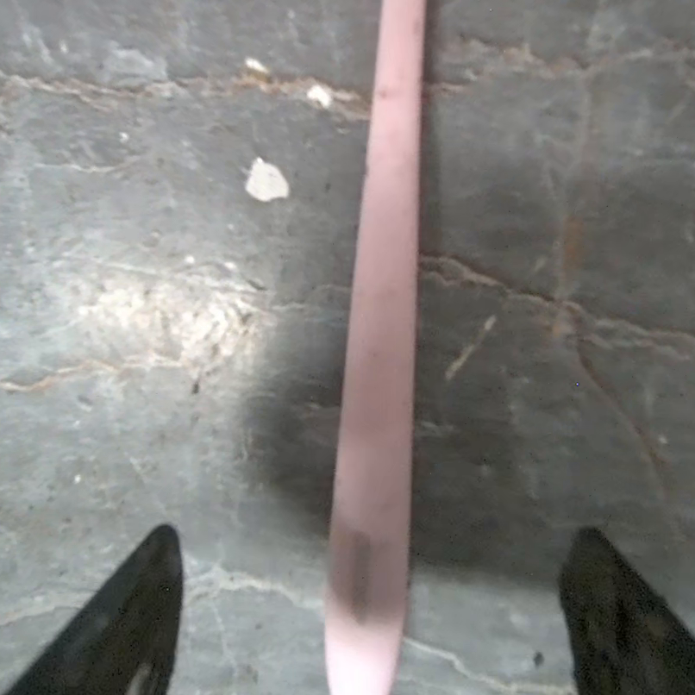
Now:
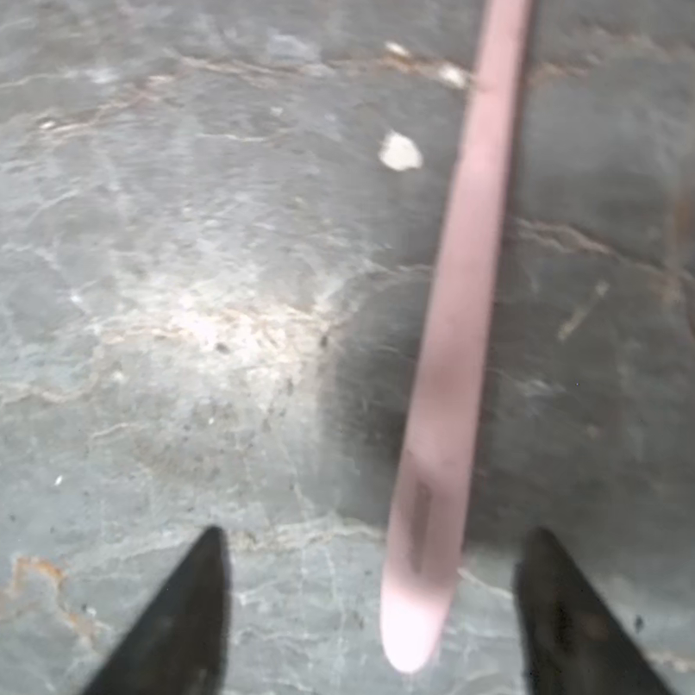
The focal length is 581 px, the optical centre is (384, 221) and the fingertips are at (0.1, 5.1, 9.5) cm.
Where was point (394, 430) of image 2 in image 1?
[281, 479]
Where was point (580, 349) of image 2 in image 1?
[469, 387]
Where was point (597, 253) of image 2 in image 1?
[483, 286]
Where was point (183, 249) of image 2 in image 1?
[30, 294]
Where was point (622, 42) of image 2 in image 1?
[500, 56]
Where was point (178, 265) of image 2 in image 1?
[26, 311]
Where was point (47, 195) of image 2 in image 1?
out of view
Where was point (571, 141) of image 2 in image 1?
[450, 166]
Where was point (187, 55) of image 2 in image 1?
[15, 73]
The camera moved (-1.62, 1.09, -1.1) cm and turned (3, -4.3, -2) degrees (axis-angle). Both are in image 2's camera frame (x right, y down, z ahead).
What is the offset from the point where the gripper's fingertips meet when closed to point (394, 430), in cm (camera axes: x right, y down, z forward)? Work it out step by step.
In image 1: (281, 479)
Lens distortion: small
Without the rotation = (281, 479) rotated by (-3, 4.3, 2) degrees = (314, 510)
Disparity in x = 314 - 394 = -80 px
Pixels from centre = 314 - 384 = -70 px
Depth = (focal length * move right - pixels from centre * move ahead) / disparity = (581 * (-1.62) - (-70) * (-1.1)) / (-80) = (-941.22 - 77) / (-80) = -1018.22 / (-80) = 12.7 cm
Right of the camera: about 0.2 cm
Down from the camera: about 4.3 cm
From the fingertips = (right, down, depth) - fingertips = (0.2, 4.3, 12.7) - (0.1, 5.1, 9.5) = (0.1, -0.8, 3.2) cm
Between the fingers? no
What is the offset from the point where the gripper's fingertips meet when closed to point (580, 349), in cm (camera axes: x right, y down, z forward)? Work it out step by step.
In image 1: (469, 387)
Lens distortion: small
Without the rotation = (469, 387) rotated by (-3, 4.3, 2) degrees = (509, 427)
Disparity in y = 427 - 349 = 78 px
Pixels from centre = 427 - 221 = 206 px
Depth = (focal length * move down - pixels from centre * move ahead) / disparity = (581 * 1.09 - 206 * (-1.1)) / 78 = (633.29 - (-226.6)) / 78 = 859.89 / 78 = 11.0 cm
Right of the camera = (x - centre x) * depth / focal length = (580 - 384) * 11.0 / 581 = 3.7 cm
Down from the camera = (y - centre y) * depth / focal length = (349 - 221) * 11.0 / 581 = 2.4 cm
From the fingertips = (right, down, depth) - fingertips = (3.7, 2.4, 11.0) - (0.1, 5.1, 9.5) = (3.6, -2.7, 1.5) cm
Between the fingers? no
